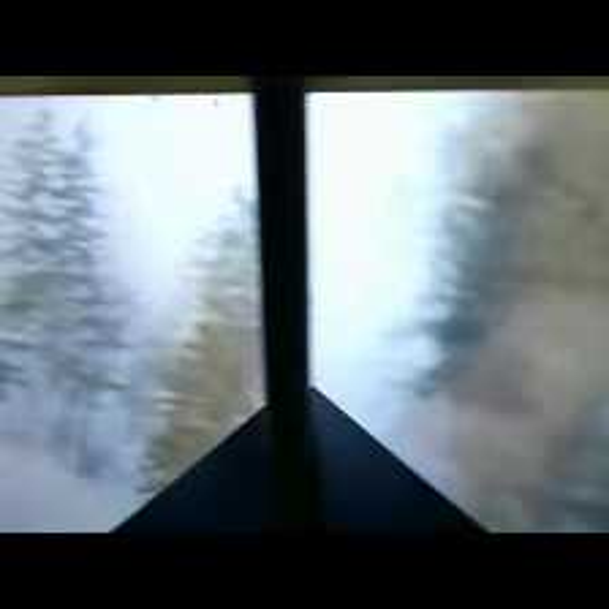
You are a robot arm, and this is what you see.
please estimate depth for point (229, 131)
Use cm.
17.4

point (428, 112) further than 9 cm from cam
Yes.

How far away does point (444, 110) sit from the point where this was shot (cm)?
15.8

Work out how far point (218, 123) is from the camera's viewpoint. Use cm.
17.5

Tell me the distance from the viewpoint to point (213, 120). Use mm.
175

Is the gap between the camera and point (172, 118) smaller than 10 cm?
No.

